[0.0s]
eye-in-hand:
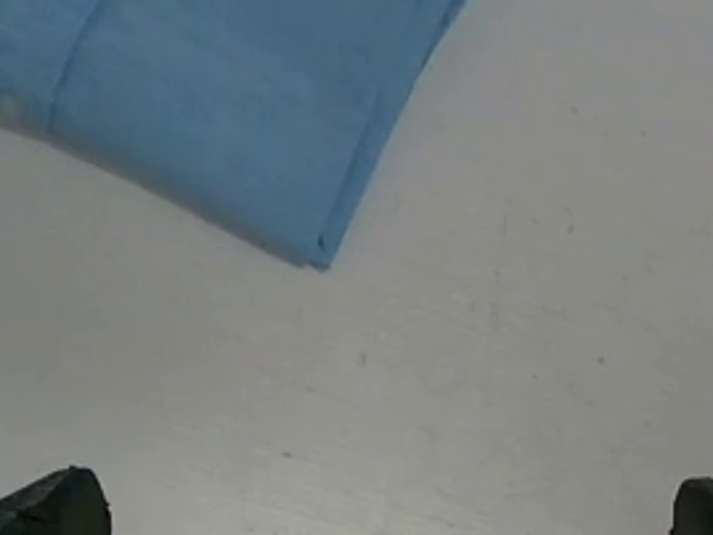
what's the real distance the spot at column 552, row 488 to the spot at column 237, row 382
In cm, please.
14.3 cm
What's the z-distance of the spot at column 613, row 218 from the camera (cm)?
48.7 cm
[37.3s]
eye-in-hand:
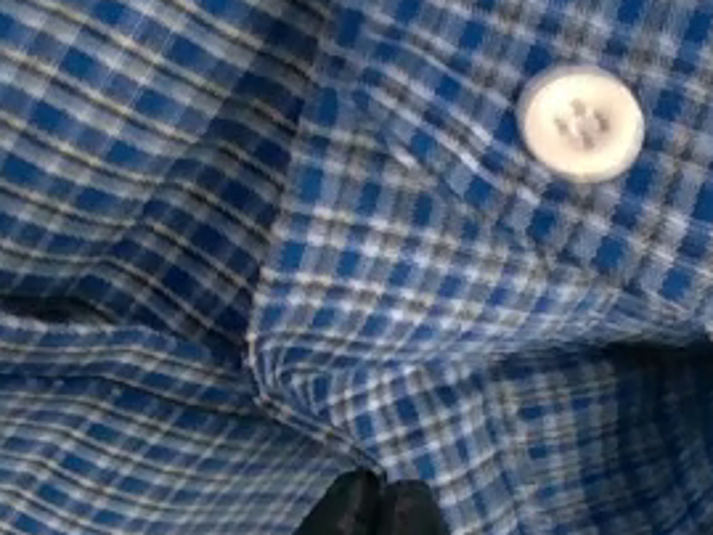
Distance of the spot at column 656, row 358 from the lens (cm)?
17.2 cm
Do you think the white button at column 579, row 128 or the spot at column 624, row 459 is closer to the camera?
The white button at column 579, row 128
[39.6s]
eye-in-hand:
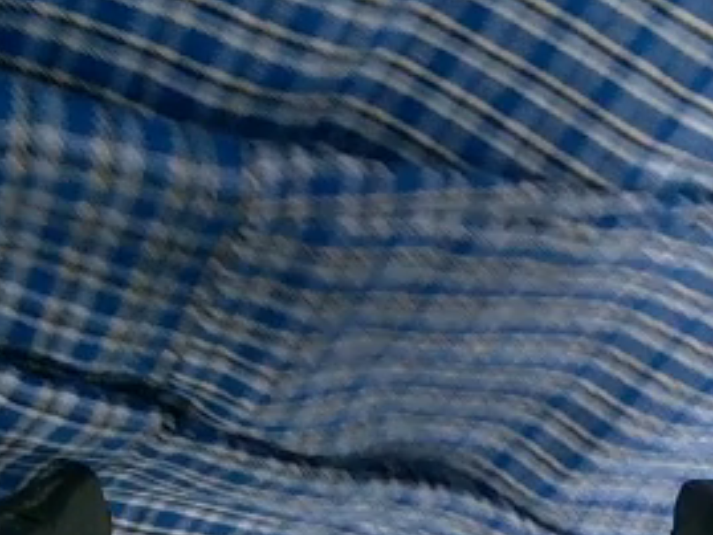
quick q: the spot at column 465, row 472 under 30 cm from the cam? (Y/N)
Y
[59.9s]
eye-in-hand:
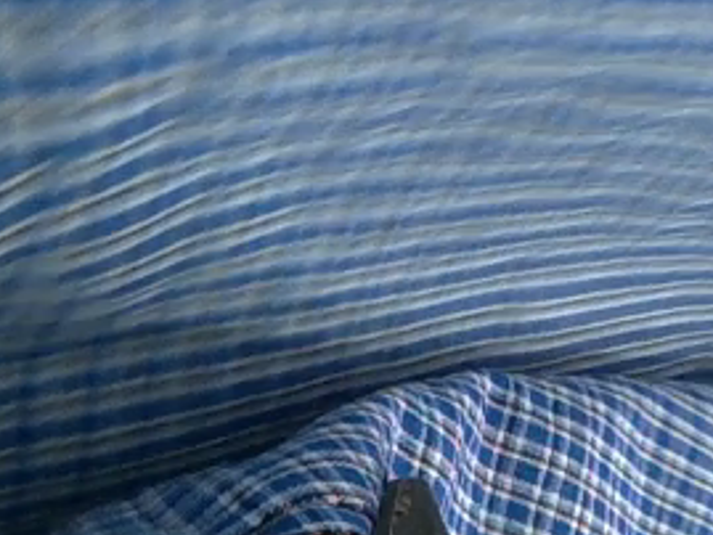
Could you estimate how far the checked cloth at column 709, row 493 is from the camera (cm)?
20.7 cm
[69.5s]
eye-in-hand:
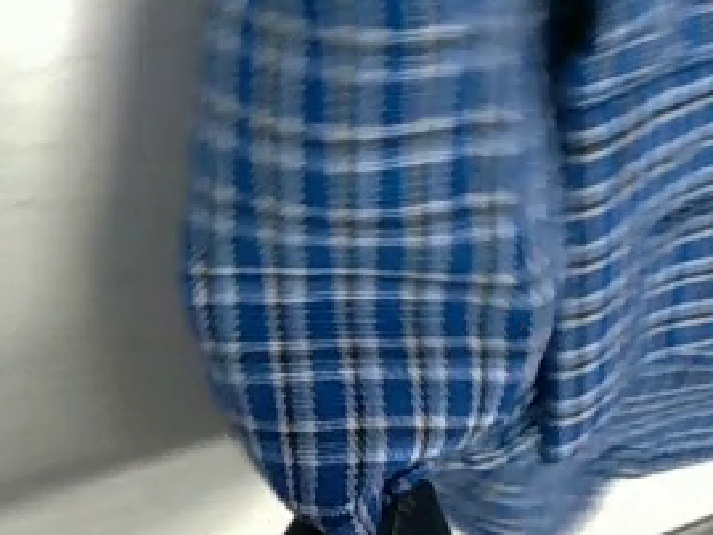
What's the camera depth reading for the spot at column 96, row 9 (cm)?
10.3 cm
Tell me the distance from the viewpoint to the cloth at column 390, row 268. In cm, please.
11.8 cm
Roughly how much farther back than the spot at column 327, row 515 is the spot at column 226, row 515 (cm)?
3.9 cm
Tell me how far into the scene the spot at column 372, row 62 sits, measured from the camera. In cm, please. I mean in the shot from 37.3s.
12.7 cm
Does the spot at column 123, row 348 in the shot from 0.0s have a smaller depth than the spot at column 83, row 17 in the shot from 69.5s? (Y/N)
N
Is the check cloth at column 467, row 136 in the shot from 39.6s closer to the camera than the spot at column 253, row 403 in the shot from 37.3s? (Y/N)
Y
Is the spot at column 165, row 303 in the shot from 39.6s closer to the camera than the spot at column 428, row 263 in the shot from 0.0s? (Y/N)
Y
